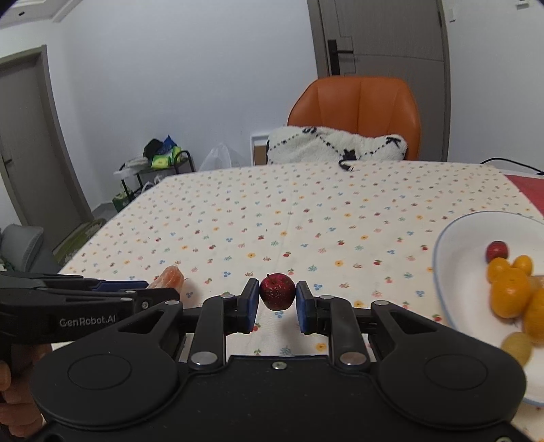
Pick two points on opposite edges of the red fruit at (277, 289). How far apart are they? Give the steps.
Physical size ~ 1.9 cm
Edge pixels: (277, 273), (277, 310)
Apparent size = 310 - 273 = 37 px
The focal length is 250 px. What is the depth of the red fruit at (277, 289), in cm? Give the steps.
Distance from the camera = focal length * physical size / apparent size = 250 * 1.9 / 37 = 12.8 cm
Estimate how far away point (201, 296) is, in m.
0.216
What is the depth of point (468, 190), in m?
0.304
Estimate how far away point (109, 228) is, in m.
0.360
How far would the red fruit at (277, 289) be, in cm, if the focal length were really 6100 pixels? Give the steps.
Distance from the camera = focal length * physical size / apparent size = 6100 * 1.9 / 37 = 313.2 cm
